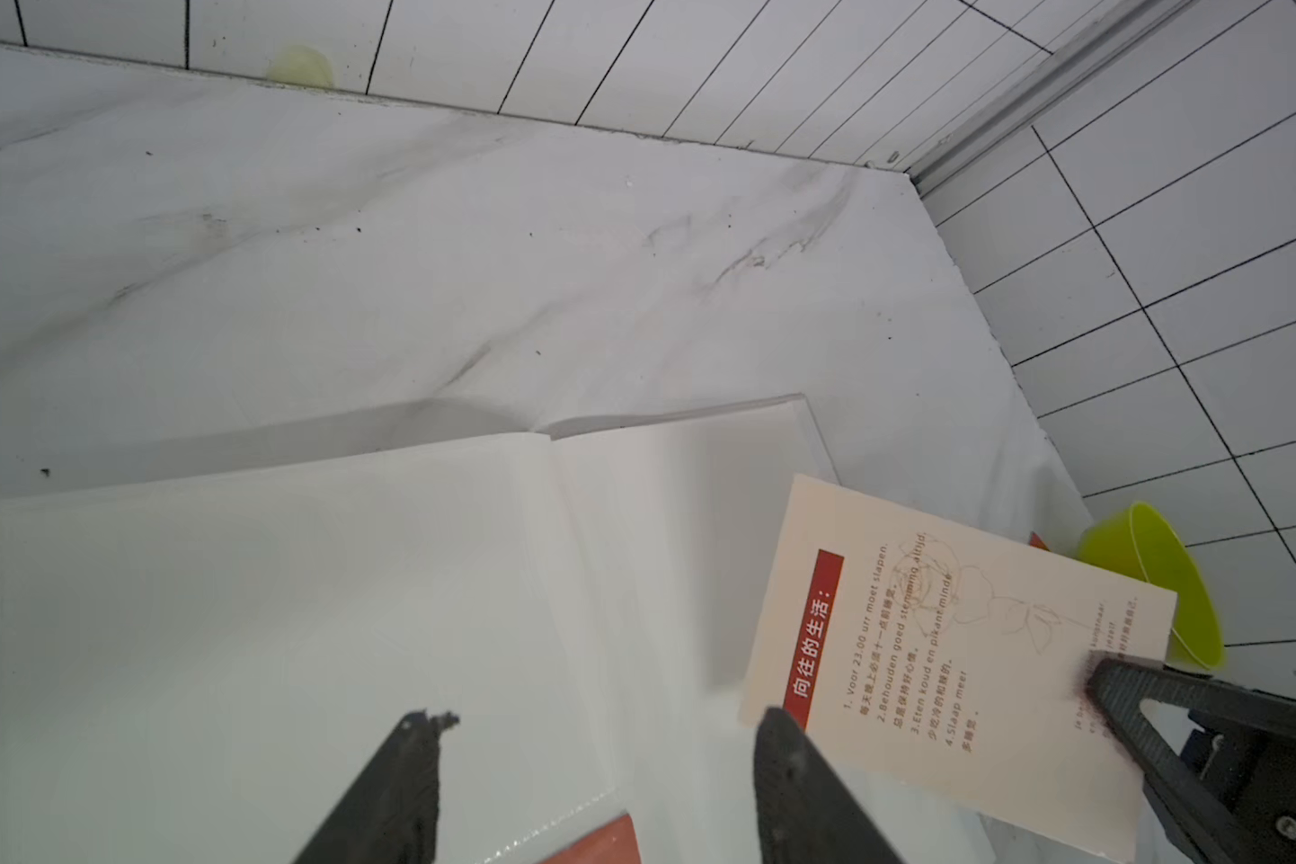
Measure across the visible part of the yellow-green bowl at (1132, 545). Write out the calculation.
Real size ≈ 12.2 cm
Edges: (1104, 520), (1223, 650)
Apparent size = √((1223 - 1104)² + (650 - 520)²) = 176 px
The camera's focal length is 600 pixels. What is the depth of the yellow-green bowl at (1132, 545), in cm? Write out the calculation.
Distance from the camera = focal length × real size / apparent size = 600 × 12.2 / 176 = 41.6 cm
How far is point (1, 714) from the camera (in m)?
0.137
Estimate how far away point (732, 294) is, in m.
0.373
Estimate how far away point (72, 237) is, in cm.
19.7
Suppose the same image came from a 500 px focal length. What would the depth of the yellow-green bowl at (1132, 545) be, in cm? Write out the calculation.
Distance from the camera = focal length × real size / apparent size = 500 × 12.2 / 176 = 34.7 cm
